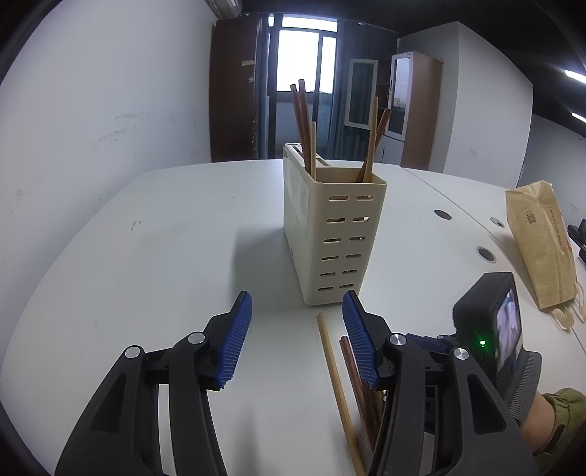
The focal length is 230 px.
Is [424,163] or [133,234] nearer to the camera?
[133,234]

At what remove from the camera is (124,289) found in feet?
0.900

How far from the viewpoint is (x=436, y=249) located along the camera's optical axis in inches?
16.03

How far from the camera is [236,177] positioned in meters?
0.688

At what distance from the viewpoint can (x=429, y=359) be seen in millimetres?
68

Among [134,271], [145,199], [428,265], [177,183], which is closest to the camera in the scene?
[134,271]

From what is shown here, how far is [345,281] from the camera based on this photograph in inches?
10.46

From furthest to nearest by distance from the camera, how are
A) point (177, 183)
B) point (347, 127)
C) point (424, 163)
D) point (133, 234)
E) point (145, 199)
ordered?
point (347, 127) > point (424, 163) > point (177, 183) > point (145, 199) > point (133, 234)

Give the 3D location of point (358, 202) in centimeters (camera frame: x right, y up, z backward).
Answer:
(5.8, 3.8, -20.6)

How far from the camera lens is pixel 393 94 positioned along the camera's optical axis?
2006 mm

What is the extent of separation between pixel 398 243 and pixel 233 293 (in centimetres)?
31.7

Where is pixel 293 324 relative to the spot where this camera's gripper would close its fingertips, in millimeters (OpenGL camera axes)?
(-4, -64, -131)

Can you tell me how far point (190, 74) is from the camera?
1207 mm

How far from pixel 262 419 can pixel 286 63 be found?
3508 millimetres

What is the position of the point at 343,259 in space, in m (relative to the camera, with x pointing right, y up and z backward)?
(0.051, -0.019, -0.245)

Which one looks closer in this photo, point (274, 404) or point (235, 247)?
point (274, 404)

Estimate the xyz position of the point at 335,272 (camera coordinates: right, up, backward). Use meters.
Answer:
(0.044, -0.034, -0.254)

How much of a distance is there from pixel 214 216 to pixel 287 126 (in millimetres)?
3050

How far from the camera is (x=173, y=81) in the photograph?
0.978 metres

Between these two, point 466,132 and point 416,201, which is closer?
point 416,201

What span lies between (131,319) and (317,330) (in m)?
0.252

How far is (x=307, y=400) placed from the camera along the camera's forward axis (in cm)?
18.2

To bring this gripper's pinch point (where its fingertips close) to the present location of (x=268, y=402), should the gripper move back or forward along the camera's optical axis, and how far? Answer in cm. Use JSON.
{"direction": "forward", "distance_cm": 4.7}

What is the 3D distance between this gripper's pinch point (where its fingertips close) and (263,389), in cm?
13.2

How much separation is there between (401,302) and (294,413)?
0.210m

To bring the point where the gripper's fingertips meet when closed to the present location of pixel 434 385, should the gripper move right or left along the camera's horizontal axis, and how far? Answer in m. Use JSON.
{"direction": "right", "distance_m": 0.053}

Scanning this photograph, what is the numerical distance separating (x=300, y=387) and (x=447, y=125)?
100.59 inches
